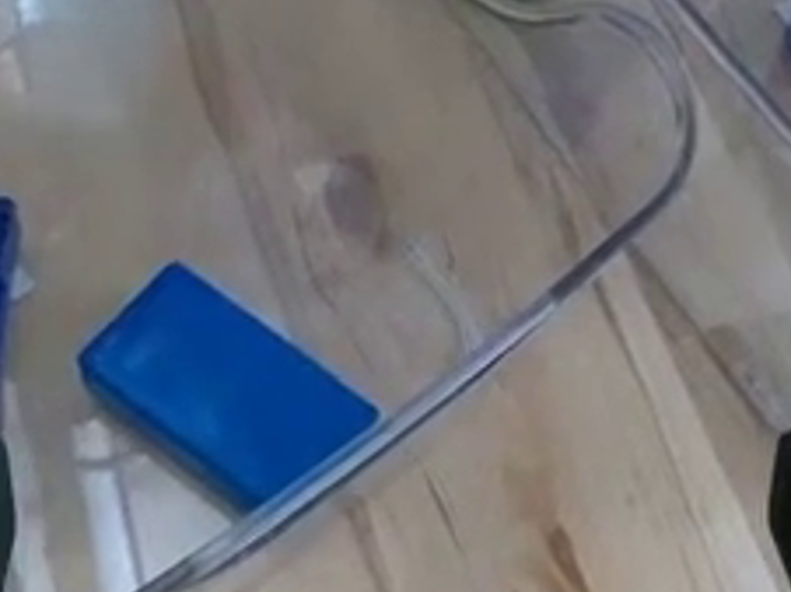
- the blue block seen at [190, 366] estimated length: 5.7 centimetres
- camera range to the blue block seen at [190, 366]: 25.7 centimetres
- the blue block seen at [190, 366] measured width: 3.6 centimetres
